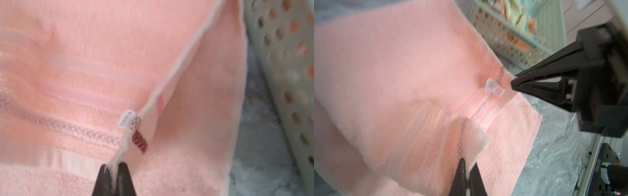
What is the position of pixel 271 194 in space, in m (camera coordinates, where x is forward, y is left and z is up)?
(0.196, -0.091, -0.072)

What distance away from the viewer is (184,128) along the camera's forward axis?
0.19 meters

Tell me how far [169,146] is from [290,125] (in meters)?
0.10

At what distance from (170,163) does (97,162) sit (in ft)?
0.22

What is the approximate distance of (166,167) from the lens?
185 mm

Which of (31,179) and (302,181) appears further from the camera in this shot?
(302,181)

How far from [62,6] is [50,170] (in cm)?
14.6

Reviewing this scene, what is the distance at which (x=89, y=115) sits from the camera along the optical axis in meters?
0.16

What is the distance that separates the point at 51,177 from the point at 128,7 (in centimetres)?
16.7

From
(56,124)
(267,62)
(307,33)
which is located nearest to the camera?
(307,33)

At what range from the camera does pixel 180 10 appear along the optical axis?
0.17 meters

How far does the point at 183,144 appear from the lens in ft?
0.61

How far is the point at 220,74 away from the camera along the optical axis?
7.53 inches

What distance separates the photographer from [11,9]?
0.14 meters

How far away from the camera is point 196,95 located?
188 millimetres

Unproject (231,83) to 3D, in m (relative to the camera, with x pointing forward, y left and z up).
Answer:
(0.193, -0.066, 0.014)

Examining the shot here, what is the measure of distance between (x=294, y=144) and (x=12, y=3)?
0.27m

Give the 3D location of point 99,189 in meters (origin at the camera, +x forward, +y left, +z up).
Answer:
(0.076, 0.023, -0.033)

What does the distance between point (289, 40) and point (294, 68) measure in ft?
0.06

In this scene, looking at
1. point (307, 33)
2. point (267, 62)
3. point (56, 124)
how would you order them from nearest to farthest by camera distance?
point (307, 33), point (56, 124), point (267, 62)

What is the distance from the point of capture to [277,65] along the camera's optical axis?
17.5cm

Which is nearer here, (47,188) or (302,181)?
(47,188)

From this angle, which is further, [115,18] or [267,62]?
[267,62]
